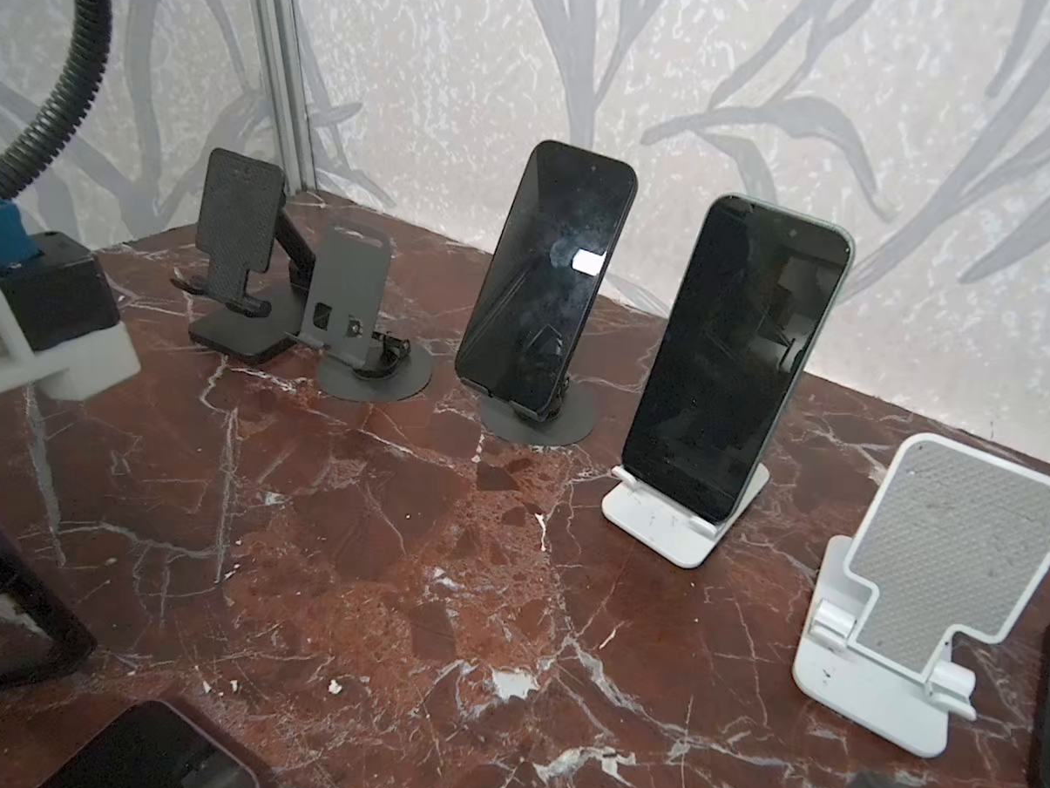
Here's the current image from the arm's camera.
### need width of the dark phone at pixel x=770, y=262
6.9 centimetres

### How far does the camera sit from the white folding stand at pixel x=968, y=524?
24.4 centimetres

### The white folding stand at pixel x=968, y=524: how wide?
10.3 centimetres

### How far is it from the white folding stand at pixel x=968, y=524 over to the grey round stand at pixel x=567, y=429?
23.4 centimetres

